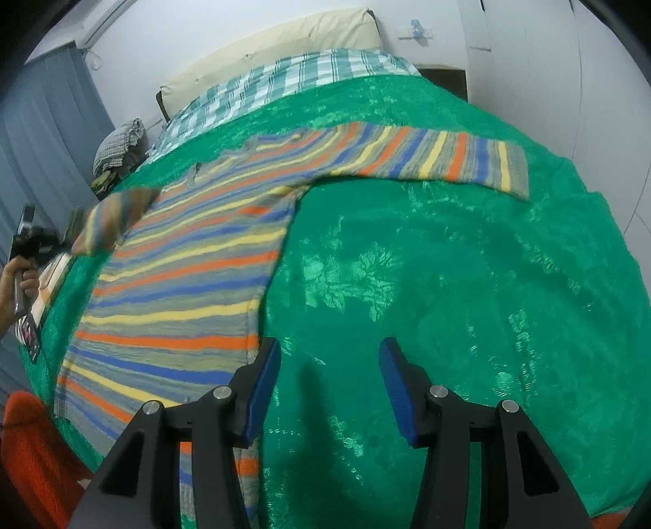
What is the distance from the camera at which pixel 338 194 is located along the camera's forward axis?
0.847 feet

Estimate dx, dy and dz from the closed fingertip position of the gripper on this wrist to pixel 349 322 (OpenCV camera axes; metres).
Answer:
(0.014, -0.004, 0.031)

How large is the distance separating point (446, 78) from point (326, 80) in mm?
923

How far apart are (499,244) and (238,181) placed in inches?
13.81

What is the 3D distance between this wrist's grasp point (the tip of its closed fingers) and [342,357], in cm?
2.4

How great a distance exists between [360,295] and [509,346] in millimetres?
108

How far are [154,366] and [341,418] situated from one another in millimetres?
158

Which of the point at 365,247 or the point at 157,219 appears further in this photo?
the point at 157,219

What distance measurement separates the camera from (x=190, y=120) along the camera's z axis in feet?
4.37

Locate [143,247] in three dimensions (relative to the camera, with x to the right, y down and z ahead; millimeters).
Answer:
(-291, -42, 317)

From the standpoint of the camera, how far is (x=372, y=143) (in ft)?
0.99

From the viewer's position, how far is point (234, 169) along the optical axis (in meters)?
0.38

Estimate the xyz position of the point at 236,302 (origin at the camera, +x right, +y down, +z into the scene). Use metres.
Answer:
(-0.072, 0.023, 0.189)

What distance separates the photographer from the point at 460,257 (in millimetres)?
170

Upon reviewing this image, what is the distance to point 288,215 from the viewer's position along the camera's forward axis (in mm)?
252

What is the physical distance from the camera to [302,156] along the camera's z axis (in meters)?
0.34

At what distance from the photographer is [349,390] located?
13.2 centimetres

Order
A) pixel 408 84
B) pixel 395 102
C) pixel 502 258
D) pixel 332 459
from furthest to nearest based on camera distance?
pixel 408 84 > pixel 395 102 > pixel 502 258 > pixel 332 459

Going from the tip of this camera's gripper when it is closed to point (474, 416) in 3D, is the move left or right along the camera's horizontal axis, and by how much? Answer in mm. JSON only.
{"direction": "right", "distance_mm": 47}

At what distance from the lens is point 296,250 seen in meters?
0.22

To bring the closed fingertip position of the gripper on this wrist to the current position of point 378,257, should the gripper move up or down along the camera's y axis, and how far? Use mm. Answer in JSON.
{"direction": "up", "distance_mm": 49}

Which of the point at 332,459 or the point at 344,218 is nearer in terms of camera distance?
the point at 332,459

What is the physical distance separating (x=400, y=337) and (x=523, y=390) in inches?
3.43

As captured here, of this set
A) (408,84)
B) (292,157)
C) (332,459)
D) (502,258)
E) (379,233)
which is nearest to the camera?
(332,459)

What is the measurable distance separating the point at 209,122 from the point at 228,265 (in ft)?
4.87

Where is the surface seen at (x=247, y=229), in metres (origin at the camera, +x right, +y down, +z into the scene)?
(-0.083, -0.047, 0.253)

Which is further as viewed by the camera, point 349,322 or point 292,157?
point 292,157
